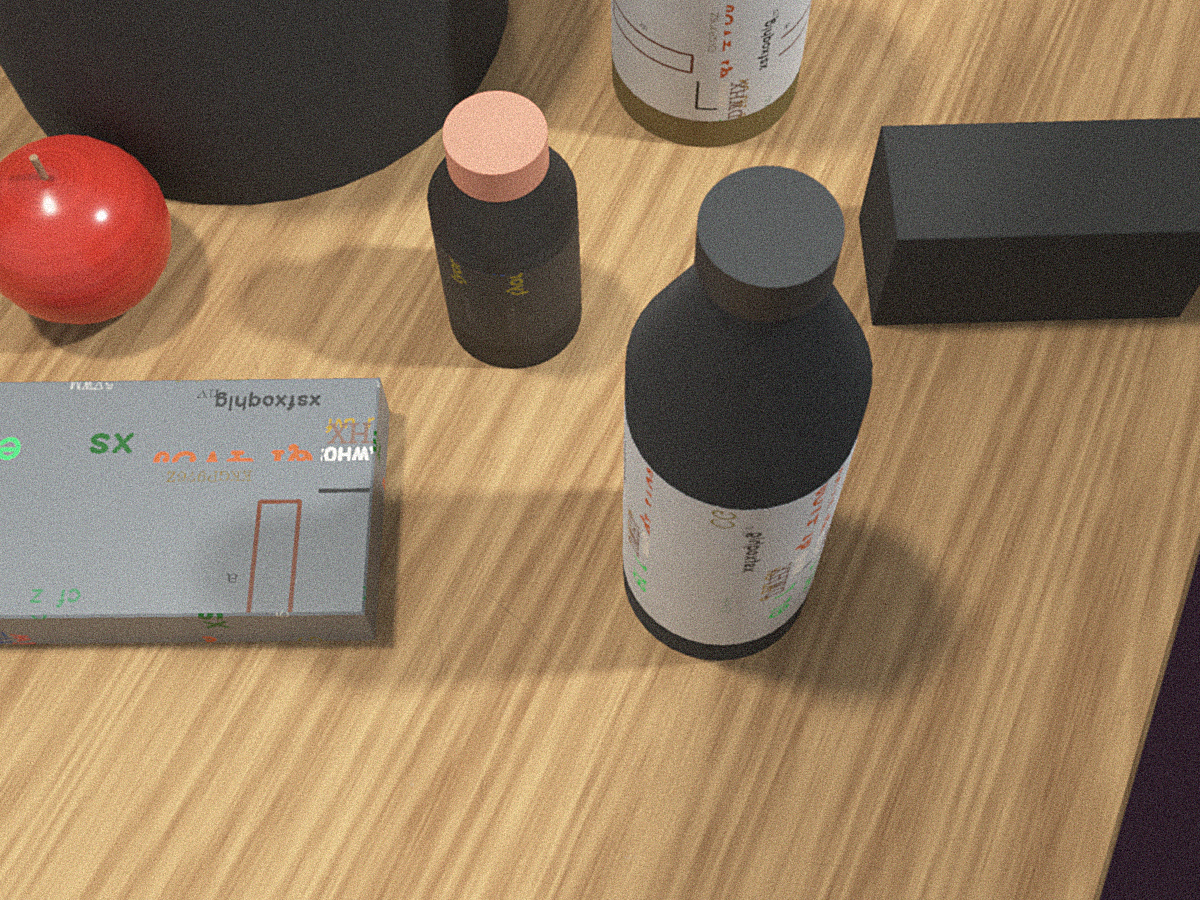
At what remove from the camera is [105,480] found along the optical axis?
461 mm

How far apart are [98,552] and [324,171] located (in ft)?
0.526

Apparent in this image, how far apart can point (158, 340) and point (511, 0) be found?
192mm

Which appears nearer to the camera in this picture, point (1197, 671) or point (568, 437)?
point (568, 437)

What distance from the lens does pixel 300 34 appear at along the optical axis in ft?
1.527

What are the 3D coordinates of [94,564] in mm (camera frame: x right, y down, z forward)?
(-152, 34, 448)

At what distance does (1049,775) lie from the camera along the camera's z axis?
1.446ft

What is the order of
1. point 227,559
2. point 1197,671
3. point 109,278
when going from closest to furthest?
point 227,559, point 109,278, point 1197,671

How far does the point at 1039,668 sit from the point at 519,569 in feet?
0.534

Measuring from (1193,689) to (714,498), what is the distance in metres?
0.748

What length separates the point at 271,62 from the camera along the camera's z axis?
1.549 ft

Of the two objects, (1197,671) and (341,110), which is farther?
(1197,671)

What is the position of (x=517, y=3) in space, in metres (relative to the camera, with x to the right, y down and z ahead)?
(-0.032, -0.172, 0.577)

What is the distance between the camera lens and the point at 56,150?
47.8cm

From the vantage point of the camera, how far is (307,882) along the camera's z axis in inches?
16.89

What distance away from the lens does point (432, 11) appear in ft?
1.634

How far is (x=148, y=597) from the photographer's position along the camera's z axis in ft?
1.454
